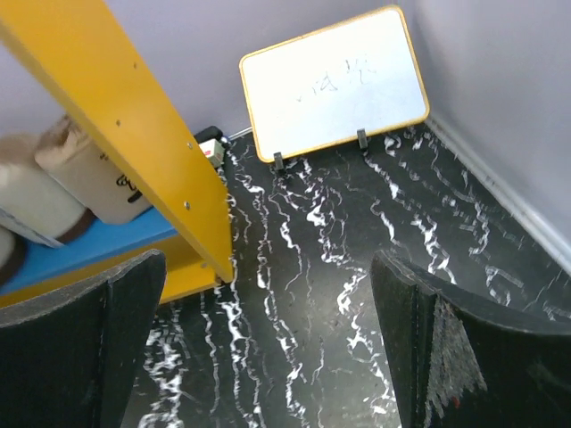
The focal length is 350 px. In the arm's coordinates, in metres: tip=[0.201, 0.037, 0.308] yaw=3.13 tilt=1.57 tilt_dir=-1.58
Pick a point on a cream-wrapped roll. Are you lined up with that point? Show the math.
Cream-wrapped roll: pixel (68, 155)
Where the gripper would land if lowered straight down: (366, 400)
Gap right in the picture ≈ -0.239 m
Gap up in the picture ≈ 0.199 m
Picture right, in the arm's axes = (cos(yaw), sin(yaw)) = (cos(3.13), sin(3.13)) = (-1.000, 0.012)
Picture up, in the arm's axes = (-sin(yaw), cos(yaw)) = (-0.012, -1.000)
Move = gap right × picture right + gap up × picture up = -0.239 × (-1.000, 0.012) + 0.199 × (-0.012, -1.000) = (0.237, -0.202) m
New position = tip + move = (0.201, 0.037) + (0.237, -0.202) = (0.438, -0.165) m
Length of the move = √(0.237² + (-0.202)²) = 0.311 m
Lined up (within 0.02 m)? 0.311 ≥ 0.02, so no
